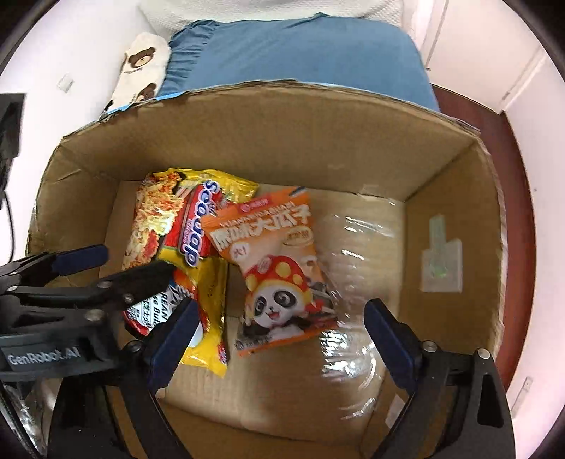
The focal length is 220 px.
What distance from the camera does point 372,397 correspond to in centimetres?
13.9

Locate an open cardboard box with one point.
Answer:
(441,148)

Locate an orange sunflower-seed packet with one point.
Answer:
(278, 268)

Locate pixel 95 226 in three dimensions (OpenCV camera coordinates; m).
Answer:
(-0.213, -0.015, 0.183)

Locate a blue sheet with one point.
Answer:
[300,49]

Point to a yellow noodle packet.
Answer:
[159, 226]

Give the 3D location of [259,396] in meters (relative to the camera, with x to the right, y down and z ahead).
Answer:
(-0.019, 0.135, 0.151)

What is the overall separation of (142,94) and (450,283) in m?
1.21

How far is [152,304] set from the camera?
0.460 feet

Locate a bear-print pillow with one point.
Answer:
[141,71]

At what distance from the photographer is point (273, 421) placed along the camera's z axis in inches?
5.74

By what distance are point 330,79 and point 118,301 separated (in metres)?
0.82

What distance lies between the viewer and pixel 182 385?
0.527 ft

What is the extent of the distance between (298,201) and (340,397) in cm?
16.4

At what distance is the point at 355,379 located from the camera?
0.14 meters

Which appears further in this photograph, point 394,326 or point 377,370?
point 377,370

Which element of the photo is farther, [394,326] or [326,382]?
[326,382]

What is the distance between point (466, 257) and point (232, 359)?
0.599 feet

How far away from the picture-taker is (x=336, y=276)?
0.521 feet

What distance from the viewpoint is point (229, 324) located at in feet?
0.53

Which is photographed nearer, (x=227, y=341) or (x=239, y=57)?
(x=227, y=341)

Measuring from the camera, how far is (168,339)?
0.07 m
